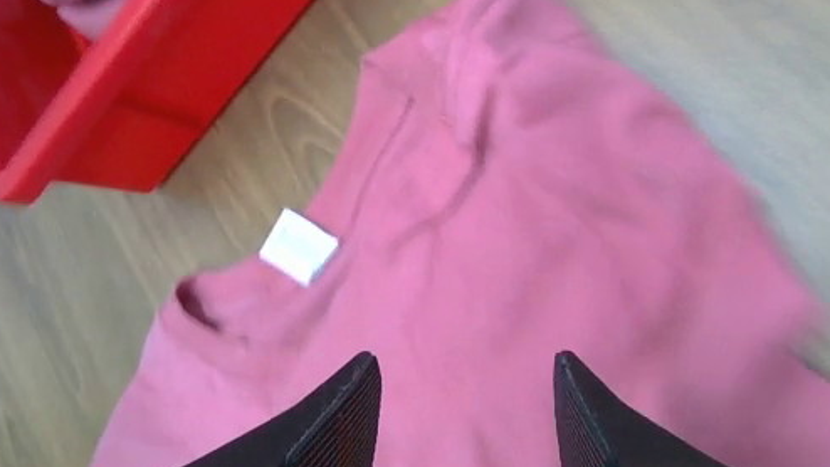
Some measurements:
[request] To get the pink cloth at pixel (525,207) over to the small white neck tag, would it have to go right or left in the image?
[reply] left
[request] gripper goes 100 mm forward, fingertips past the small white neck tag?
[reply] no
